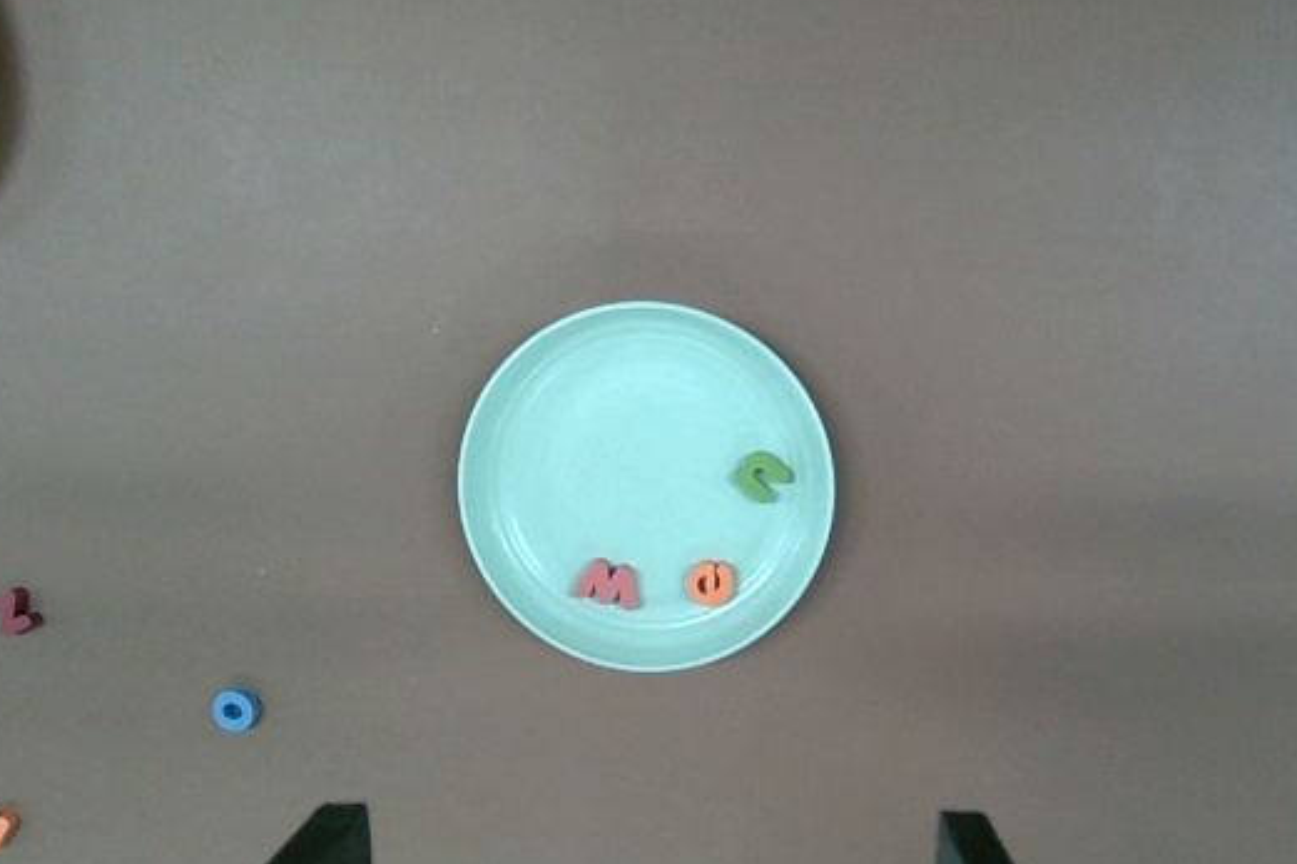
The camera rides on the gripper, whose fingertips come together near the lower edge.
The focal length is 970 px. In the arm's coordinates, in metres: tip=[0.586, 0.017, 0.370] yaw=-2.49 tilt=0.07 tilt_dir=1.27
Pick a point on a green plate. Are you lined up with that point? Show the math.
Green plate: pixel (623, 432)
Where the gripper would land: (735, 488)
Gap right in the picture ≈ -0.060 m
Gap up in the picture ≈ 0.030 m
Picture right, in the arm's axes = (cos(yaw), sin(yaw)) = (cos(-2.49), sin(-2.49)) = (-0.795, -0.606)
Picture up, in the arm's axes = (-sin(yaw), cos(yaw)) = (0.606, -0.795)
Move = gap right × picture right + gap up × picture up = -0.060 × (-0.795, -0.606) + 0.030 × (0.606, -0.795) = (0.066, 0.013) m
Target = tip + move = (0.586, 0.017) + (0.066, 0.013) = (0.652, 0.030) m
Distance to move = √(0.066² + 0.013²) = 0.067 m
Lined up (within 0.02 m)? 0.067 ≥ 0.02, so no
